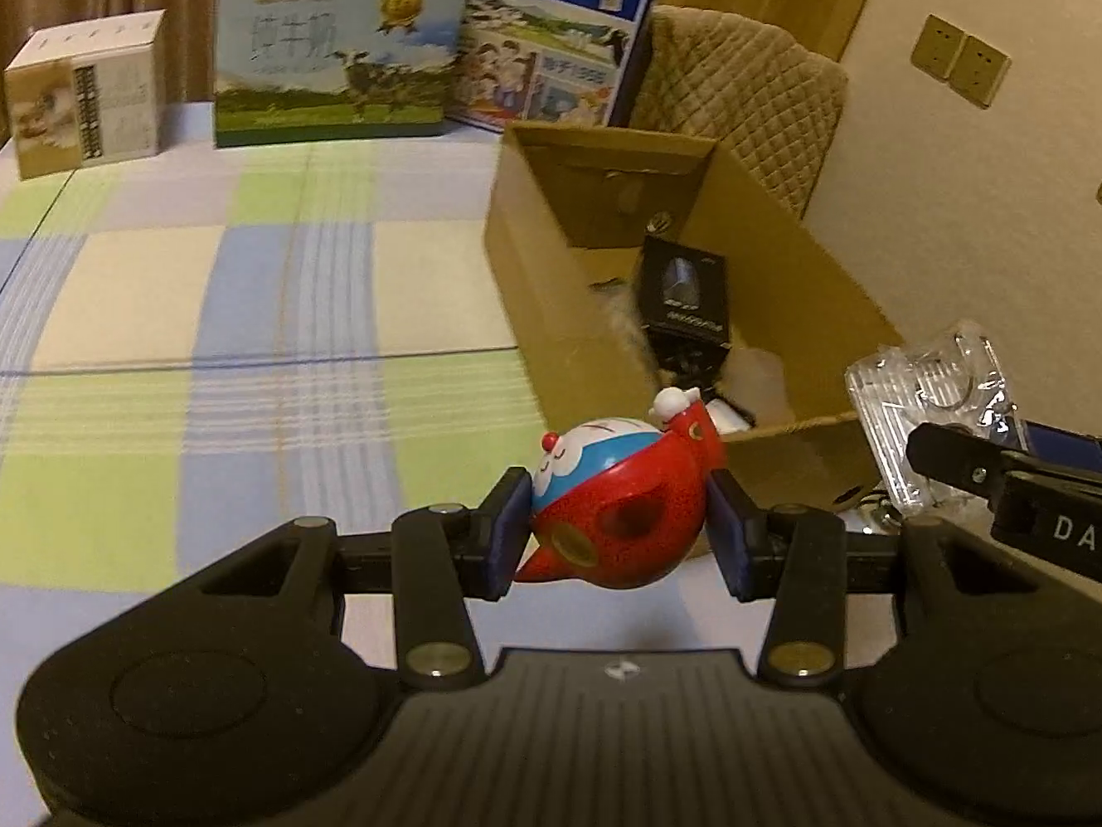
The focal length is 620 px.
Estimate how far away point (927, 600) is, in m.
0.071
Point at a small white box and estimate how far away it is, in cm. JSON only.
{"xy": [114, 109], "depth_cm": 44.4}
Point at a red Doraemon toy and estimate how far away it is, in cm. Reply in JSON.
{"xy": [620, 492], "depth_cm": 13.1}
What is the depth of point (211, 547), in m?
0.278
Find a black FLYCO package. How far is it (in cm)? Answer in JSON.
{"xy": [680, 282], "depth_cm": 51.6}
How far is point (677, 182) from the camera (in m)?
0.579
